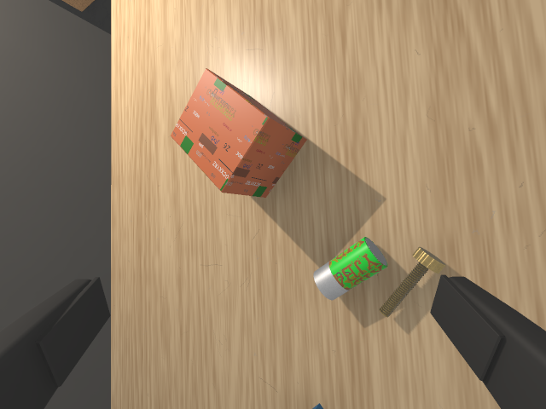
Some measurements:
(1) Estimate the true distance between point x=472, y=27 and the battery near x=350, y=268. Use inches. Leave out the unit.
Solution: 7.3
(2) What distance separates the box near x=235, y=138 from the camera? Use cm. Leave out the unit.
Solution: 20.8
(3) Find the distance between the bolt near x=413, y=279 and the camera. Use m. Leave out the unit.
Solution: 0.187
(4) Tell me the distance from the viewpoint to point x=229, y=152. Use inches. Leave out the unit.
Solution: 8.3
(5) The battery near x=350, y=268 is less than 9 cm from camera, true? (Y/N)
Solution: N
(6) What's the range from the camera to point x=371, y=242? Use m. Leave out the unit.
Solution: 0.206
